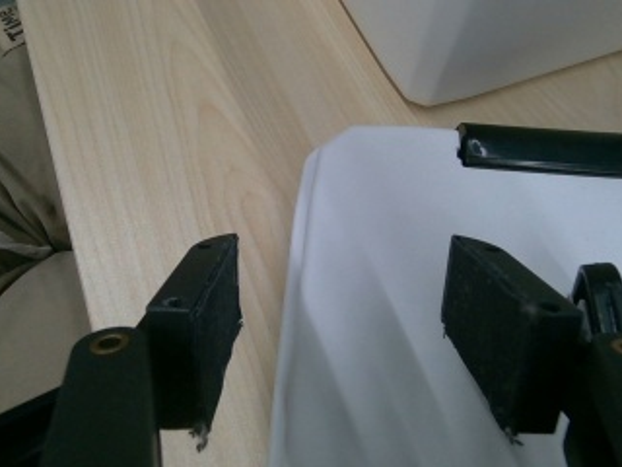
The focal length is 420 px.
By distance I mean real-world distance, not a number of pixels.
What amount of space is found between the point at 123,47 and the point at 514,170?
0.19 meters

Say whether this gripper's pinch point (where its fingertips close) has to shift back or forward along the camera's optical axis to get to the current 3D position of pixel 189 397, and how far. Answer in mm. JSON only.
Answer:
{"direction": "back", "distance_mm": 39}

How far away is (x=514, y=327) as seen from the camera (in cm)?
7.4

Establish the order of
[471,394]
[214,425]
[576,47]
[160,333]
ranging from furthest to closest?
[576,47] → [214,425] → [471,394] → [160,333]

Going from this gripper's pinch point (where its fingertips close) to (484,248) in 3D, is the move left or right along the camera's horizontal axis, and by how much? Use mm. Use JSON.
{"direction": "right", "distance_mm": 32}

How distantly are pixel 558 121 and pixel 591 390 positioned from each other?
0.17 m

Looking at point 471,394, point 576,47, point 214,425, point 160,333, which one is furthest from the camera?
point 576,47

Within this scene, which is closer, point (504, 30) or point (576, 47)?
point (504, 30)

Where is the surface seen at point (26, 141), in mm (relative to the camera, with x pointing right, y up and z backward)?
(-210, 68, -303)

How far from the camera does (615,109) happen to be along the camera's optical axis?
0.651 ft

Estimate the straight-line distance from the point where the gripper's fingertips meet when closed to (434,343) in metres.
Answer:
0.04

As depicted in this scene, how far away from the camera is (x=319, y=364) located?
0.13 meters

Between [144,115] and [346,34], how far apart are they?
0.355ft

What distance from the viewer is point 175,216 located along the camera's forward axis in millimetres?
175

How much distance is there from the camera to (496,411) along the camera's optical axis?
0.08 meters

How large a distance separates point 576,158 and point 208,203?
0.467 feet

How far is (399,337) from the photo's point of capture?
0.382ft

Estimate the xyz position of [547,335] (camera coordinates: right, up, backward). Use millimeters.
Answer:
(39, -17, -70)

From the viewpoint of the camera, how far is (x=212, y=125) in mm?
192

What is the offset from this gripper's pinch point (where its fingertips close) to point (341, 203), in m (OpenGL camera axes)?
(0.005, 0.019, -0.039)

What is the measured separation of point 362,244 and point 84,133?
0.456 feet

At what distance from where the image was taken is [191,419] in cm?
7.5

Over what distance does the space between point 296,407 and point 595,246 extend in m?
0.11

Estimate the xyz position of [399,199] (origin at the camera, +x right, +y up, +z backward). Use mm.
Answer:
(30, 12, -146)

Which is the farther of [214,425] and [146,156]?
[146,156]

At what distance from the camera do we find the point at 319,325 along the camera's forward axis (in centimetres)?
13.7

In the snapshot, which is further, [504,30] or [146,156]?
[146,156]
